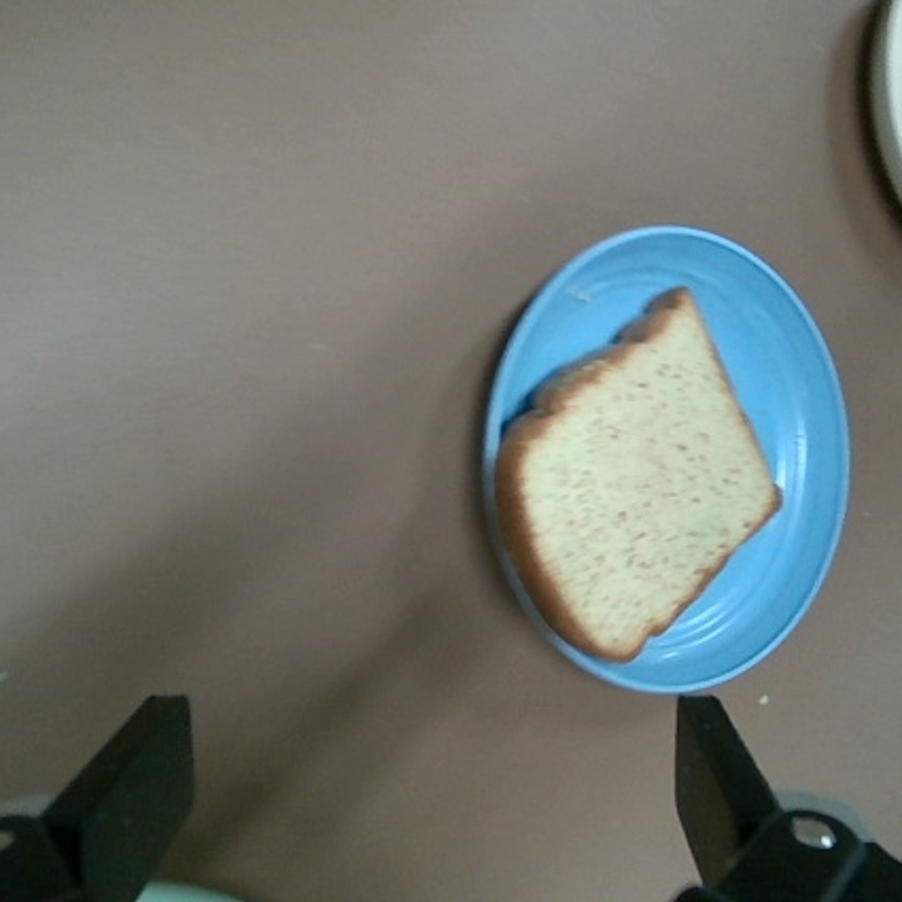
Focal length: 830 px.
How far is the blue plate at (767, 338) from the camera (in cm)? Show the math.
Real size ≈ 19.8 cm
Opposite edges: (666, 228), (666, 692)
Size in the image = 692 - 228 = 464 px
Distance from the camera = focal length · real size / size in the image = 830 · 19.8 / 464 = 35.4 cm
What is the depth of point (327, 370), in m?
0.306
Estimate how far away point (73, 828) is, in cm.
11.2
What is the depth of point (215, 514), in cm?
28.4
